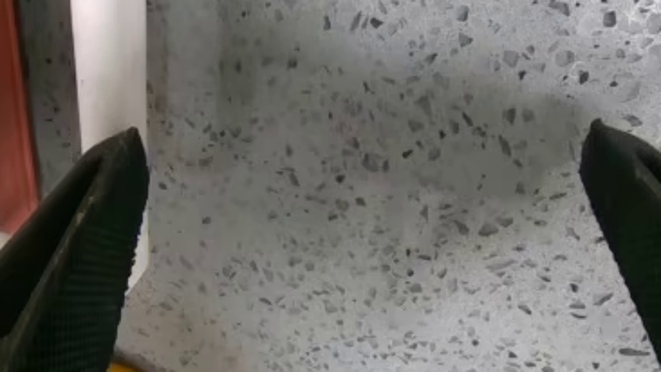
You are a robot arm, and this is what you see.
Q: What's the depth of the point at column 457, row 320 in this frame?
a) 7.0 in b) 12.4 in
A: a
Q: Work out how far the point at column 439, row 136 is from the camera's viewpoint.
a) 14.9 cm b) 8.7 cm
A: a
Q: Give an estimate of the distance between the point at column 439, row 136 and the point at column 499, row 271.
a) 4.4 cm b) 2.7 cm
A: a
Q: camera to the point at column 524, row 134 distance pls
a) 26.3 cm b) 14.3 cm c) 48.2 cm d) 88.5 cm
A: b
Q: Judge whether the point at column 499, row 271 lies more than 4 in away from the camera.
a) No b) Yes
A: b
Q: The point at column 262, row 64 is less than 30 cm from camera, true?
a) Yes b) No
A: a
